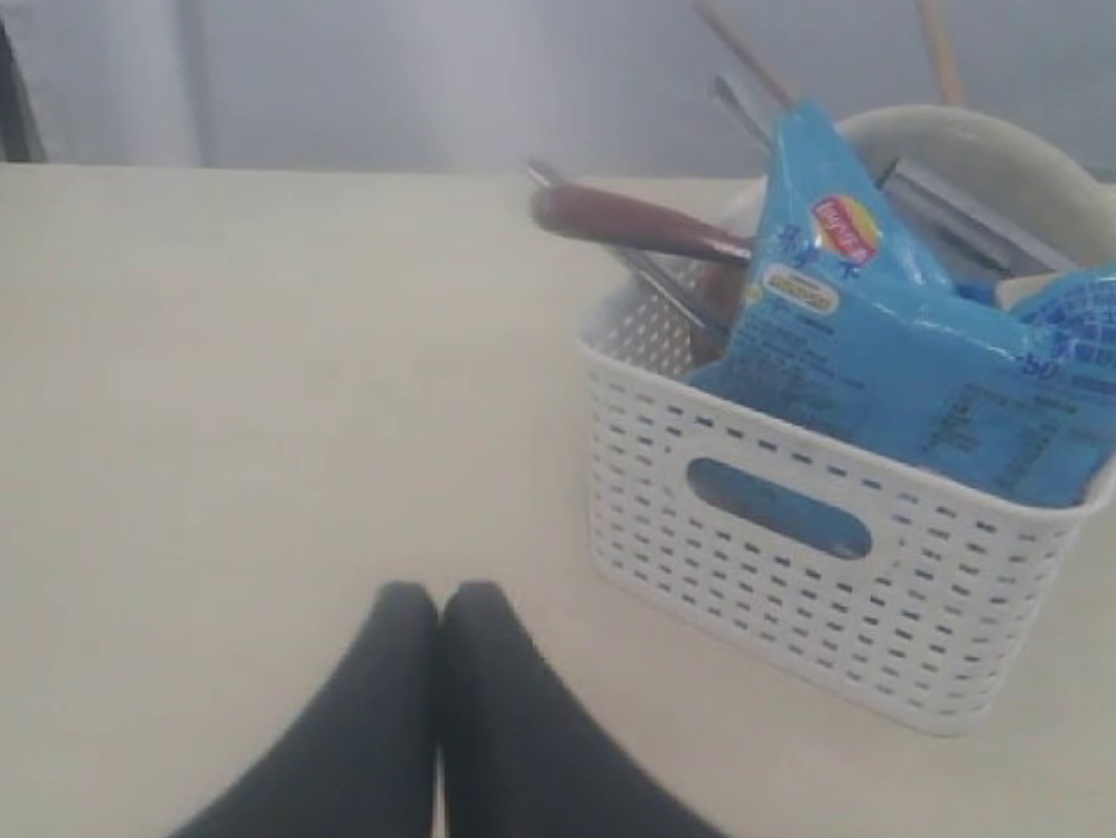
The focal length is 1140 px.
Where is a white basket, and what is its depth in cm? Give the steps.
Position in the image: (911, 630)
Opposite edges: (590, 461), (1054, 573)
Span in the image = √((1054 − 590)² + (573 − 461)²) = 477 px
True span ≈ 13.2 cm
Distance = focal length × true span / span in the image = 1140 × 13.2 / 477 = 31.5 cm
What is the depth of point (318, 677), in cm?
36.1
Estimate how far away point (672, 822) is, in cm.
7.2
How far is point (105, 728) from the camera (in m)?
0.347
